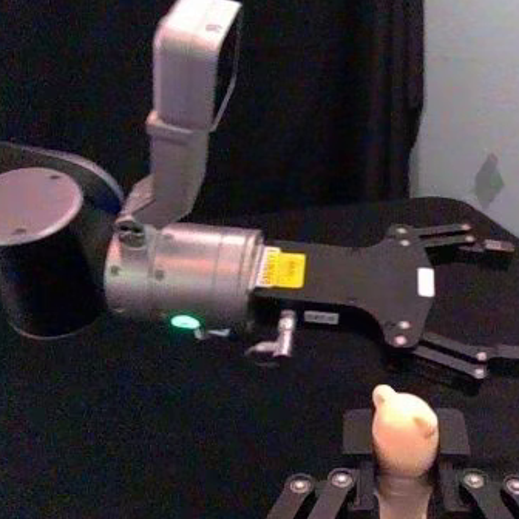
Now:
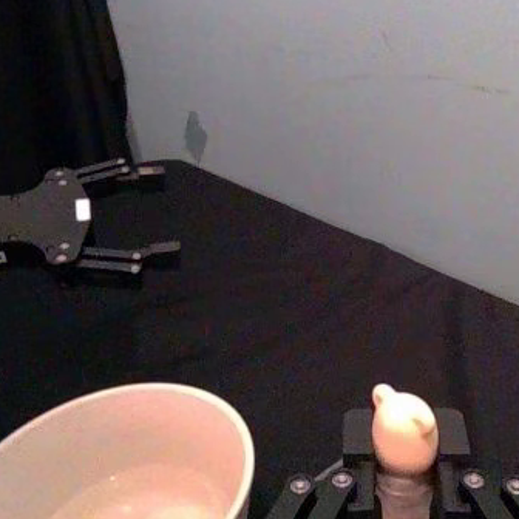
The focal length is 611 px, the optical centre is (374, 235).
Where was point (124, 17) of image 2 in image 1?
[440, 47]
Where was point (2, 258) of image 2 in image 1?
[334, 320]
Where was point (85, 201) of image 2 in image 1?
[428, 272]
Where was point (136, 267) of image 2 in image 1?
[481, 372]
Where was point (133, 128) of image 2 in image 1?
[417, 158]
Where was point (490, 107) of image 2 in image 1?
out of view
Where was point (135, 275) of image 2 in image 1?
[476, 380]
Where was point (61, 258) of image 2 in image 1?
[400, 340]
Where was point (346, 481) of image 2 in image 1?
on the gripper
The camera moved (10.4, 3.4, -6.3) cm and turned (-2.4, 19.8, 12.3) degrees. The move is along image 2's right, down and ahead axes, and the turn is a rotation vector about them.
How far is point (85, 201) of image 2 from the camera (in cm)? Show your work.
Same point in image 1: (428, 272)
Lens distortion: small
With the camera's turn undone = (428, 272) rotated by (2.4, -19.8, -12.3) degrees = (219, 258)
Parallax in x = 219 - 85 = 134 px
Pixels from centre = 219 - 374 = -155 px
Depth = (focal length · move right - pixels from centre · move ahead) / parallax = (611 · 10.4 - (-155) · (-6.3)) / 134 = (6354.4 - 976.5) / 134 = 5377.9 / 134 = 40.1 cm
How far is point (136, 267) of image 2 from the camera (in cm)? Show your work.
Same point in image 1: (481, 372)
Lens distortion: small
With the camera's turn undone = (481, 372) rotated by (2.4, -19.8, -12.3) degrees = (293, 341)
Parallax in x = 293 - 136 = 157 px
Pixels from centre = 293 - 374 = -81 px
Depth = (focal length · move right - pixels from centre · move ahead) / parallax = (611 · 10.4 - (-81) · (-6.3)) / 157 = (6354.4 - 510.3) / 157 = 5844.1 / 157 = 37.2 cm
